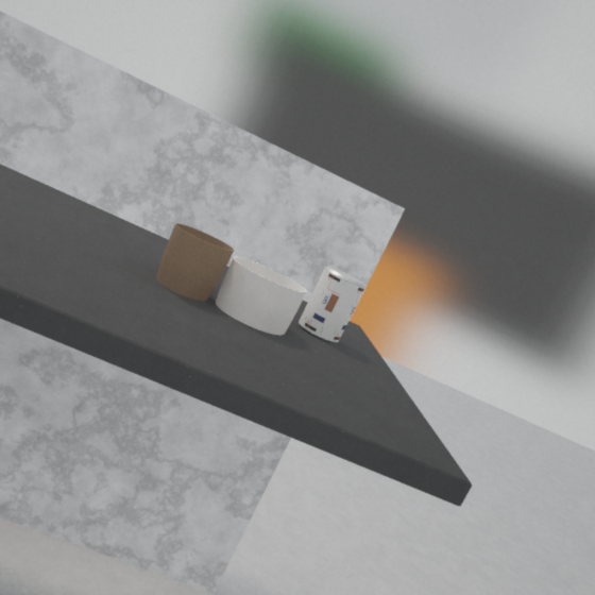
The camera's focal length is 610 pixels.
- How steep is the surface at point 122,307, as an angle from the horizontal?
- 0 degrees
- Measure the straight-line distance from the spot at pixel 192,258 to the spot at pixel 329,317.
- 257 millimeters
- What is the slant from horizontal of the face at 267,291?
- 89 degrees
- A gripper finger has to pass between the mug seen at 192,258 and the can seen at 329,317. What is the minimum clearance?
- 170 millimeters
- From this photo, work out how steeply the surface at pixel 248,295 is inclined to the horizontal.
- 88 degrees
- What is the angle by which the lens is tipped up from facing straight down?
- 81 degrees
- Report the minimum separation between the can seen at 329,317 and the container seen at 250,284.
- 55 millimeters
